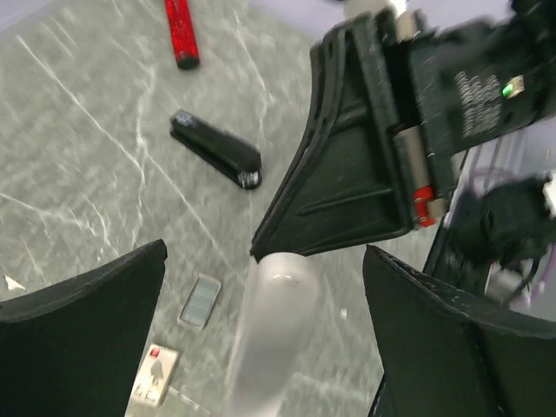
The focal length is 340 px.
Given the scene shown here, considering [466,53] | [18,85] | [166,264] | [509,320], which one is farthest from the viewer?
[18,85]

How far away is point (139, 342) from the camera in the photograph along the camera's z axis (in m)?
0.122

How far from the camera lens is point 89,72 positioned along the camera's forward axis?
20.35 inches

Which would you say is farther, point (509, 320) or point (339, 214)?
point (339, 214)

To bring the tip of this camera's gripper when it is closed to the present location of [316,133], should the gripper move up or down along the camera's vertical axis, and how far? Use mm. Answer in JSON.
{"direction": "up", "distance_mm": 55}

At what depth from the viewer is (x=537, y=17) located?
15.0 centimetres

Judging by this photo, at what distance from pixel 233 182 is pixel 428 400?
0.415 meters

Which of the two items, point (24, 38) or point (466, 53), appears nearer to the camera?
point (466, 53)

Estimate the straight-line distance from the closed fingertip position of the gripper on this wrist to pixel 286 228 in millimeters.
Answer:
31

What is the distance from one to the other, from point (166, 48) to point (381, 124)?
0.529 meters

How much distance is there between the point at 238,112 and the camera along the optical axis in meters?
0.532

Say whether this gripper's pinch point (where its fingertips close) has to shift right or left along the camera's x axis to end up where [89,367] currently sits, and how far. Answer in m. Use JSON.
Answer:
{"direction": "left", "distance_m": 0.044}

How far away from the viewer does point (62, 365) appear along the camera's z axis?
79 millimetres

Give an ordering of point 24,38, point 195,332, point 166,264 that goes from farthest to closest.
point 24,38
point 166,264
point 195,332

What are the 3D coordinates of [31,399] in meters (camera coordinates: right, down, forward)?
(-0.052, 0.040, 0.071)

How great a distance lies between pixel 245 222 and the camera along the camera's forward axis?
45.4cm

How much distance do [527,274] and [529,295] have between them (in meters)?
0.051

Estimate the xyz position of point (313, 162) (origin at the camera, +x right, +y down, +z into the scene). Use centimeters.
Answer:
(1.7, -2.3, 16.4)

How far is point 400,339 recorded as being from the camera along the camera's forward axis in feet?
0.340

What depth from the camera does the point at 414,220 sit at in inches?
6.37

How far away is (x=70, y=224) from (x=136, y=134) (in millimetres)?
154

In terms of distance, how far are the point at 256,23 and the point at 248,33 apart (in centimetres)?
3.5

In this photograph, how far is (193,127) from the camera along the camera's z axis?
17.99 inches

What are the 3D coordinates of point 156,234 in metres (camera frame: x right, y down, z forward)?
(-0.151, 0.030, 0.428)

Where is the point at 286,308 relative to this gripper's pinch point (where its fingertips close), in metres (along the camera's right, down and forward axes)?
(0.010, 0.026, 0.000)
